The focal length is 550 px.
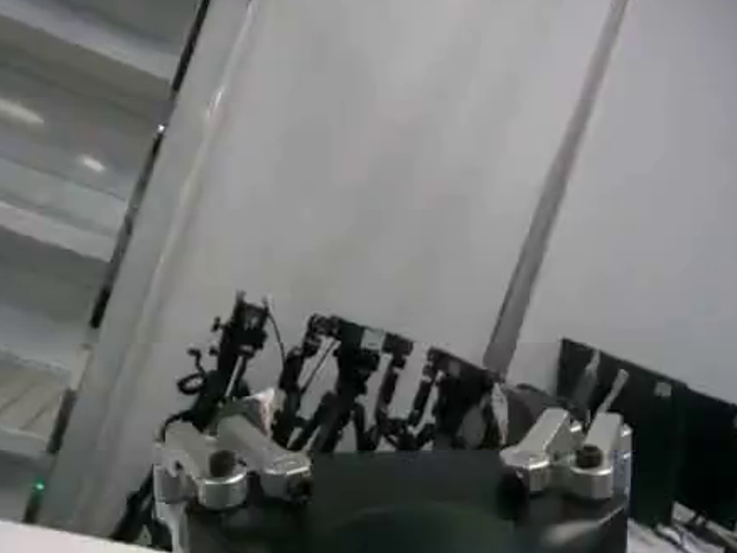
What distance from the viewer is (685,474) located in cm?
155.1

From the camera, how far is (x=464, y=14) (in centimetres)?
166.4

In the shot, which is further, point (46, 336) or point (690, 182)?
point (690, 182)

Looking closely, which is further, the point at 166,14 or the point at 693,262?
the point at 693,262

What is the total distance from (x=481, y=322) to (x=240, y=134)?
0.945m

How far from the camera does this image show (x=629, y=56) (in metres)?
1.847

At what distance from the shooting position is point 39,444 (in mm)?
974

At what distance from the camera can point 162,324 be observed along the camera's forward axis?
146.2cm

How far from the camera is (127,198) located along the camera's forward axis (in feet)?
4.166

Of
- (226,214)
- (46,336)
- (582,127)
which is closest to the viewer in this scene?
(46,336)

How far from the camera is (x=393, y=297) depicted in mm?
1695

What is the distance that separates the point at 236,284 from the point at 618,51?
145.9cm

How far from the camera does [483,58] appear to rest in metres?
1.696

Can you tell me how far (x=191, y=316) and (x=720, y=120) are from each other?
1.947 meters

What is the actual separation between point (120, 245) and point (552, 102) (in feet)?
4.737

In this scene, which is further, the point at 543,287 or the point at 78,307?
the point at 543,287

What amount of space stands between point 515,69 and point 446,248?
0.604m

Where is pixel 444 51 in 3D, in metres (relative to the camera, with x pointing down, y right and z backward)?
(-0.675, 0.228, -1.656)

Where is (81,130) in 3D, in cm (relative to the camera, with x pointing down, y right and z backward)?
(-32.8, -64.5, -123.8)

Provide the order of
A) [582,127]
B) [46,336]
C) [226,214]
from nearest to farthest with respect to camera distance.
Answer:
[46,336], [226,214], [582,127]

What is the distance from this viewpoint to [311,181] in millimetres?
1572

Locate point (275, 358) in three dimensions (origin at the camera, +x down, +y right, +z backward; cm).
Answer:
(22.9, -26.0, -154.9)

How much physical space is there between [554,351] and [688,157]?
0.856 m
